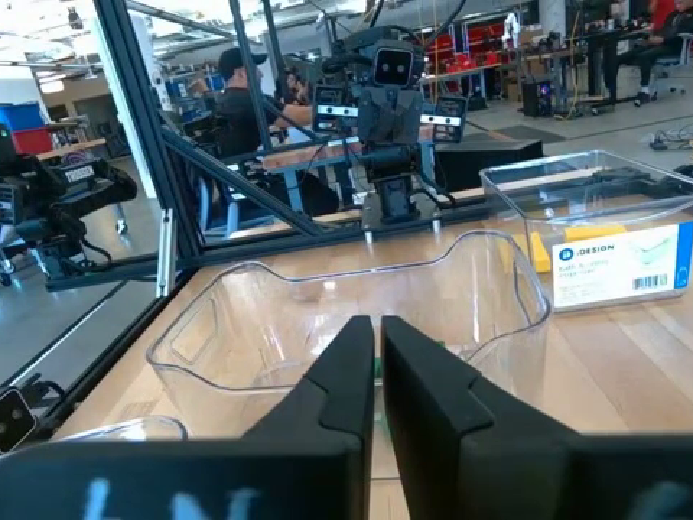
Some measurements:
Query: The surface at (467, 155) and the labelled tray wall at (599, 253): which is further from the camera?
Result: The surface at (467, 155)
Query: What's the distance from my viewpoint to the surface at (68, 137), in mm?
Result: 3954 millimeters
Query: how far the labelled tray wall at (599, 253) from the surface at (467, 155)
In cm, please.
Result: 236.3 centimeters
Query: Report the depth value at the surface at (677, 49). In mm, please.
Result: 5228 millimeters
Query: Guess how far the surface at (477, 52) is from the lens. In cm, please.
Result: 533.6 centimeters
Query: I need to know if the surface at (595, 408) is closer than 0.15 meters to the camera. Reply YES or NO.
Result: NO
